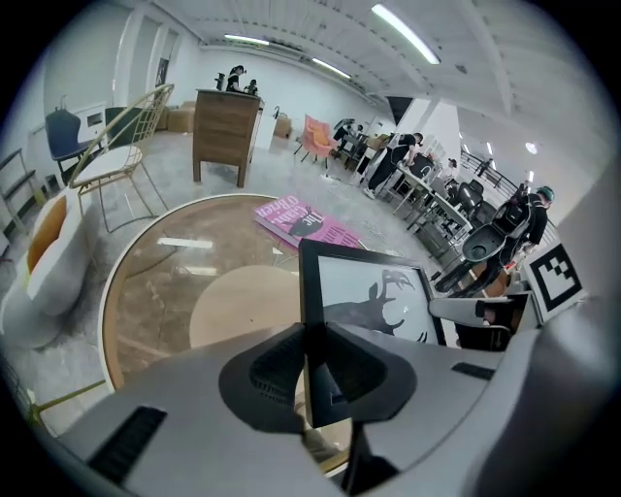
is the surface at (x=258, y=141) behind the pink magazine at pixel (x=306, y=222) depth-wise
yes
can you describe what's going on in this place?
it's a big, bright indoor space with white walls, strip lights and a shiny grey floor. there's a mix of furniture around, and a few people in dark clothes are over on the right near some desks and equipment. a gripper is reaching in over a round table in the foreground.
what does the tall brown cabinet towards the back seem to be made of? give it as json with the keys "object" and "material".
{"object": "tall brown cabinet", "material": "wood"}
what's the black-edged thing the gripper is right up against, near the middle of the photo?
it's a framed picture showing a dark animal shape on a pale background.
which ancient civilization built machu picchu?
the inca built it, in the 15th century.
